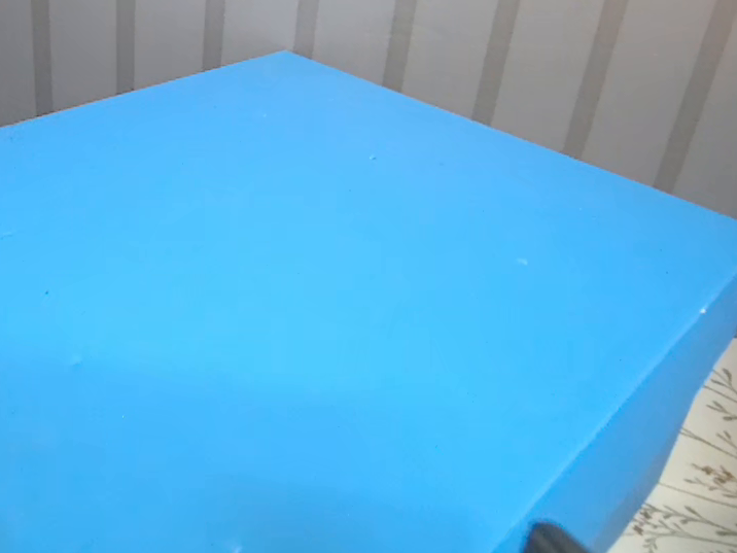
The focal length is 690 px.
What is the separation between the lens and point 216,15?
0.405 meters

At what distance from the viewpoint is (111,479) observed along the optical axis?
0.503 ft

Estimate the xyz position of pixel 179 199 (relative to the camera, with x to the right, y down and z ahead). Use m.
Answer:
(-0.072, -0.027, 0.258)

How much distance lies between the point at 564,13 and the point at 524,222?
0.194 m

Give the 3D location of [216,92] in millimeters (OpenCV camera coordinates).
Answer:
(-80, -91, 353)

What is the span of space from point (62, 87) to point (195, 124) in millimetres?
162

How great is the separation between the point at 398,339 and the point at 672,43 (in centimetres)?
31.3

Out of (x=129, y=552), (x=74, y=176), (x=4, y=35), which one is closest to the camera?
(x=129, y=552)

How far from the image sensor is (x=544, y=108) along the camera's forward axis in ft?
1.499

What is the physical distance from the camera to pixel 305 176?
290 mm

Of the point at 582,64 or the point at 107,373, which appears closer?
the point at 107,373

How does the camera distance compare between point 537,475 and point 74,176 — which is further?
point 74,176

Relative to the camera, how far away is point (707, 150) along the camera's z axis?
0.480 metres

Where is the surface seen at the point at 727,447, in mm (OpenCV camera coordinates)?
(160, 71, 408)

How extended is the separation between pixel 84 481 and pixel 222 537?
0.032 metres

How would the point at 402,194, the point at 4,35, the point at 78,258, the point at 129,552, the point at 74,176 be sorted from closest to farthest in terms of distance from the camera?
the point at 129,552 < the point at 78,258 < the point at 74,176 < the point at 402,194 < the point at 4,35

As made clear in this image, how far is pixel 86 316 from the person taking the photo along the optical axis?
19.4cm

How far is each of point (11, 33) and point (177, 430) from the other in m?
0.341

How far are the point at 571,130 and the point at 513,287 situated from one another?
0.244 m

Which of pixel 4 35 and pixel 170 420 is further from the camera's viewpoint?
pixel 4 35

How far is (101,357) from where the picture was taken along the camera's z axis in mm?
181

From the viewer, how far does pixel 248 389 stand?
18.5 cm

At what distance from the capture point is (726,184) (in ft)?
1.617
